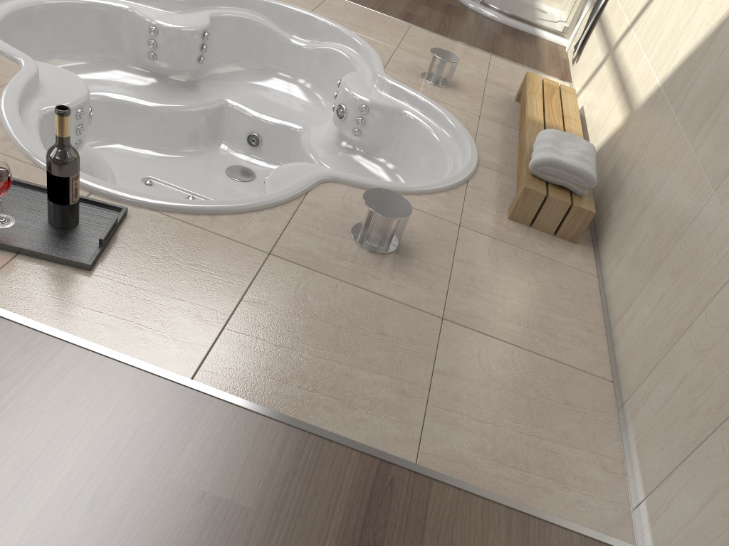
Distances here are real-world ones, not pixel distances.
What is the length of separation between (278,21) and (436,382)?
2474 millimetres

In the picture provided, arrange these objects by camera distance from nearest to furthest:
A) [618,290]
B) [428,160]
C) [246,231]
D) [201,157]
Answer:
[246,231] < [618,290] < [428,160] < [201,157]

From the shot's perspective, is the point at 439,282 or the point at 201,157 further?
the point at 201,157

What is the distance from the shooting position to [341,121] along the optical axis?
2933 mm

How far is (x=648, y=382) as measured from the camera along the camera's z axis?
156 cm

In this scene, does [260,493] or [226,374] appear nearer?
[260,493]

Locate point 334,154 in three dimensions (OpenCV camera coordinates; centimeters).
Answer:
(-14, -57, 305)

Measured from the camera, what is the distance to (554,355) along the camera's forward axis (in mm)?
1721

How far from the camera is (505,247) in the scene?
2.08 meters

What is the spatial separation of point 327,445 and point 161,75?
93.1 inches

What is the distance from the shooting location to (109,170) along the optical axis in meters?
2.46

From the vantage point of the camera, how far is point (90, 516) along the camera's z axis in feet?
3.43

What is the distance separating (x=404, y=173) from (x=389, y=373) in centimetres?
161

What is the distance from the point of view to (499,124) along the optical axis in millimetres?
2893

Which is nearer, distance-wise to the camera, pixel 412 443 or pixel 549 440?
pixel 412 443

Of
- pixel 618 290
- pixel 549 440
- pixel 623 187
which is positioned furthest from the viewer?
pixel 623 187

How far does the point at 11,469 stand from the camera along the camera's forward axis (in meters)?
1.07

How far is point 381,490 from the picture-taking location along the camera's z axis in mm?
1241

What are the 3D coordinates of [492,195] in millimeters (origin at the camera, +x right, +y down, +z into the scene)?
(473, -289, 2337)

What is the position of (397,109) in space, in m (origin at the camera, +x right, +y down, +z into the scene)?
(0.15, -0.74, 2.84)

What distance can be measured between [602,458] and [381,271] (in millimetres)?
739

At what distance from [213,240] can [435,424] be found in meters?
0.75

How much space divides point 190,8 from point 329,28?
70cm
